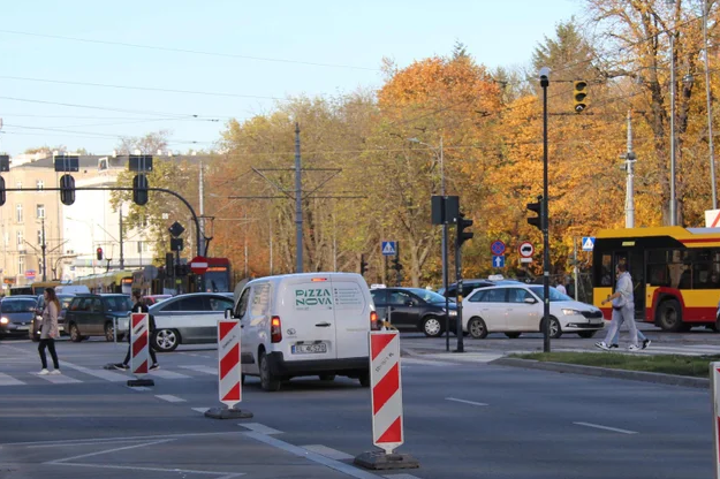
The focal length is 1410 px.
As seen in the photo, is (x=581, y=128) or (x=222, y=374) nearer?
(x=222, y=374)

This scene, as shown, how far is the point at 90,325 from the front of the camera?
4777 cm

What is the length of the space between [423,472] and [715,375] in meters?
5.53

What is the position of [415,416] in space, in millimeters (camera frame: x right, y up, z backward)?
(682, -2183, -17380)

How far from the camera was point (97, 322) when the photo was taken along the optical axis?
47.8 meters

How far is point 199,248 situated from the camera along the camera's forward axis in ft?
223

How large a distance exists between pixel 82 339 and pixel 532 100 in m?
27.6

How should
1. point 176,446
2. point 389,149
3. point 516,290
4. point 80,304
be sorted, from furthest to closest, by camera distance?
point 389,149
point 80,304
point 516,290
point 176,446

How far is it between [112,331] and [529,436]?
34.8 metres

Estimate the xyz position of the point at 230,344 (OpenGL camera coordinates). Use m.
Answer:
(-1.61, -1.31, -17.60)

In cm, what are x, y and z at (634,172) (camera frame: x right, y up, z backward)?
(1086, 267, -5599)

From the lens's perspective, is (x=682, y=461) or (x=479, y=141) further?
(x=479, y=141)

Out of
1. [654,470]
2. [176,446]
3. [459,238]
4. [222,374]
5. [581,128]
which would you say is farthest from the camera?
[581,128]

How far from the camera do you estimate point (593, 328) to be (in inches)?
1546

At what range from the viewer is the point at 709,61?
176 feet

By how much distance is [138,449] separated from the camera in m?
14.5

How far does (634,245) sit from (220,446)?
31.9 metres

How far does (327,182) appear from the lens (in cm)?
7732

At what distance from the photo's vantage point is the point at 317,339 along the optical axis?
2147 centimetres

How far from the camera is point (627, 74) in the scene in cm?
5497

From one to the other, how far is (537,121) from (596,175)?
8.85m

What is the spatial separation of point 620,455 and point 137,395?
10.8 m

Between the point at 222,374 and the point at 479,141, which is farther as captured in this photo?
the point at 479,141
